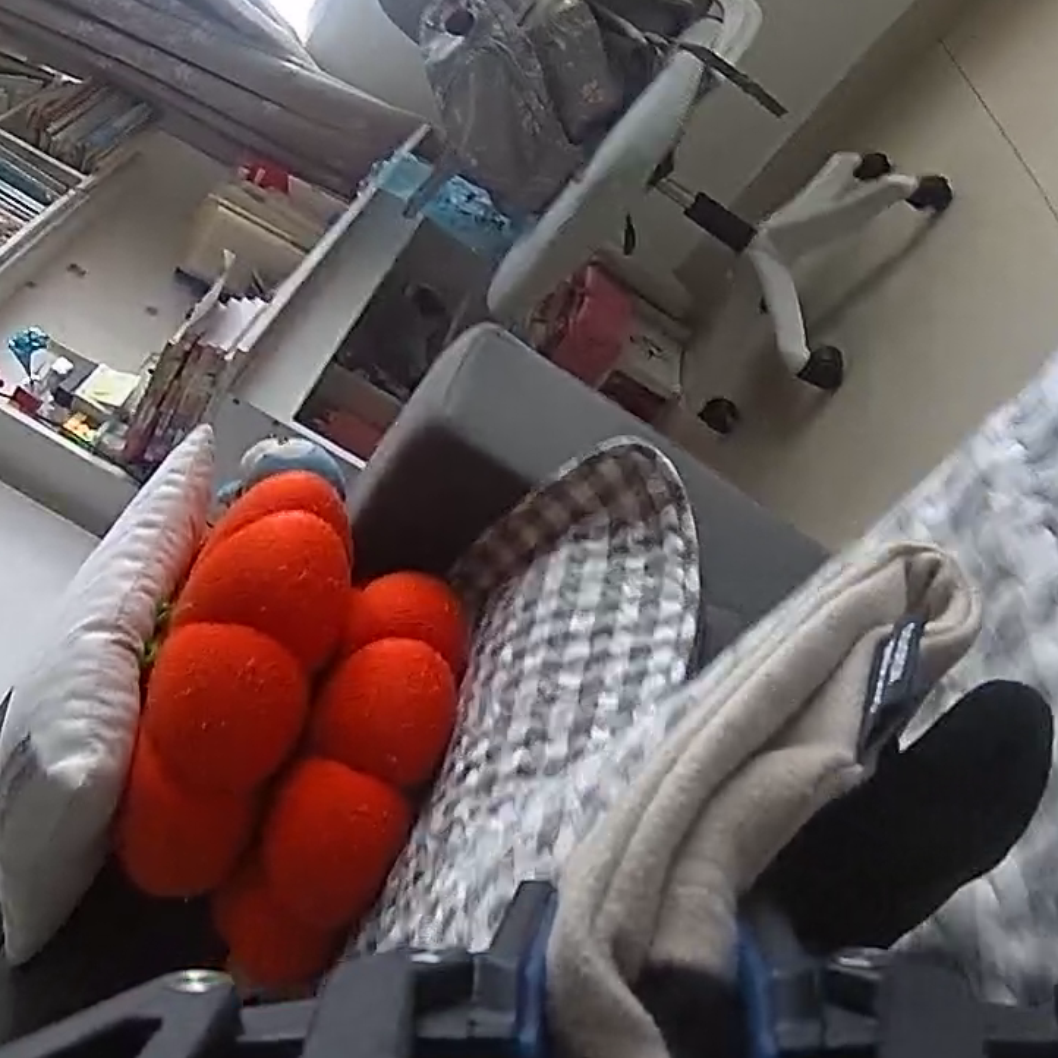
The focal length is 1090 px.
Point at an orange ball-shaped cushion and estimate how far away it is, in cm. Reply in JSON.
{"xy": [381, 712], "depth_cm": 80.5}
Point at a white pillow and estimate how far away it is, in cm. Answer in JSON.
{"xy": [72, 720], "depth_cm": 74.2}
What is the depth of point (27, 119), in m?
1.779
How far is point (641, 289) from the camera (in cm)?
221.7
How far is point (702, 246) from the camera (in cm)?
220.9
